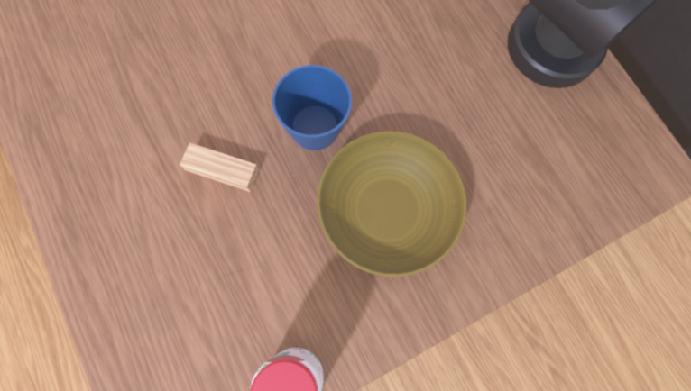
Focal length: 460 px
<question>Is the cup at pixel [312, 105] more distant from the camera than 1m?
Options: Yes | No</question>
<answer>No</answer>
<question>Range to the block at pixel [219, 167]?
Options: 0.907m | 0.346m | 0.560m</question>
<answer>0.560m</answer>
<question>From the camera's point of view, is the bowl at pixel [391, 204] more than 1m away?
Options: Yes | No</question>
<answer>No</answer>
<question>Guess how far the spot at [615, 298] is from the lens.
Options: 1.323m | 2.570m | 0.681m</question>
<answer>1.323m</answer>
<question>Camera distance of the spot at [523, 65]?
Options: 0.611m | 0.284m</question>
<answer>0.611m</answer>
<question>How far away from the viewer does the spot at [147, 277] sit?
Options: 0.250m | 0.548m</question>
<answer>0.548m</answer>
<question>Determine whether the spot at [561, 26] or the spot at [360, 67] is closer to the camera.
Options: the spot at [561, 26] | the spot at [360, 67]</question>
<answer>the spot at [561, 26]</answer>
